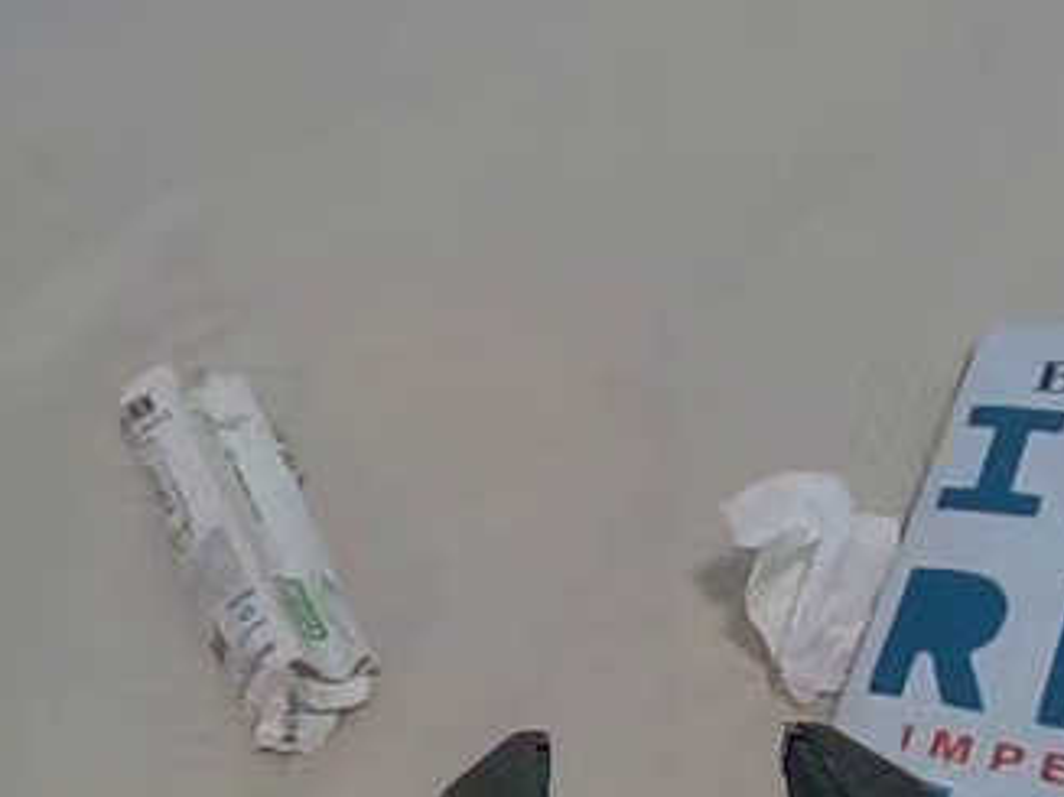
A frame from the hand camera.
Give your best guess for how wide the small white scrap at pixel (252, 554) is.
roughly 1.5 inches
Checking: how far is the small white scrap at pixel (252, 554) from my camera right now?
roughly 13.9 inches
